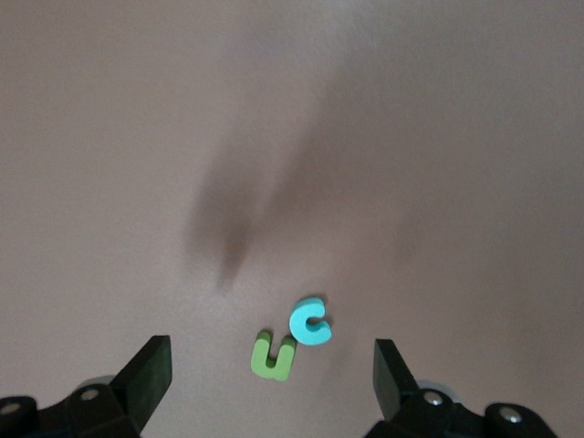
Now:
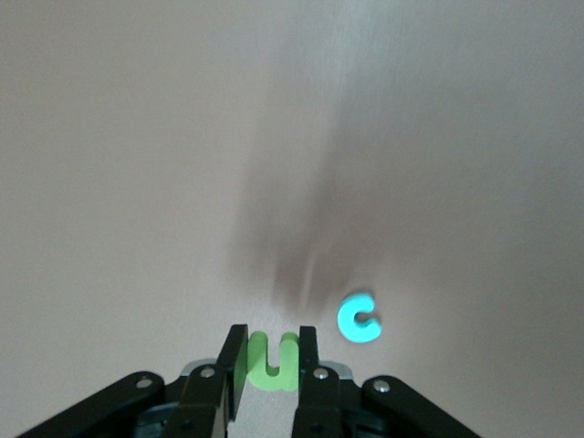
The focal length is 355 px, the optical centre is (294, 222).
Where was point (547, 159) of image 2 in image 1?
[512, 199]
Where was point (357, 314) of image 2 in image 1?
[308, 318]
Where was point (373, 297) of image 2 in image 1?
[326, 301]
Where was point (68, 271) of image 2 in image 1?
[6, 234]
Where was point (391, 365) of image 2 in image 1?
[332, 366]
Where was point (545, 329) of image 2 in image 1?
[473, 351]
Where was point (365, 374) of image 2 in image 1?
[306, 371]
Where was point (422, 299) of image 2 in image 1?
[371, 311]
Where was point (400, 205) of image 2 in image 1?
[367, 221]
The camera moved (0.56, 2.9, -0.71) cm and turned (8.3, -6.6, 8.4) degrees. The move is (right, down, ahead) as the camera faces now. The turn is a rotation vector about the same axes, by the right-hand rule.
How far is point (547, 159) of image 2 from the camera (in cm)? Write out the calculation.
In image 1: (512, 199)
Lens distortion: small
Without the rotation = (512, 199) rotated by (-8.3, 6.6, -8.4) degrees = (569, 213)
Shift in y = 213 - 159 = 54 px
Pixels from centre = 213 - 222 = -9 px
Depth = (focal length * move down - pixels from centre * move ahead) / shift = (355 * 2.9 - (-9) * (-0.71)) / 54 = (1029.5 - 6.39) / 54 = 1023.11 / 54 = 18.9 cm
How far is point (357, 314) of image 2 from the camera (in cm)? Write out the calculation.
In image 1: (308, 318)
Lens distortion: small
Without the rotation = (308, 318) rotated by (-8.3, 6.6, -8.4) degrees = (370, 371)
Shift in y = 371 - 314 = 57 px
Pixels from centre = 371 - 222 = 149 px
Depth = (focal length * move down - pixels from centre * move ahead) / shift = (355 * 2.9 - 149 * (-0.71)) / 57 = (1029.5 - (-105.79)) / 57 = 1135.29 / 57 = 19.9 cm
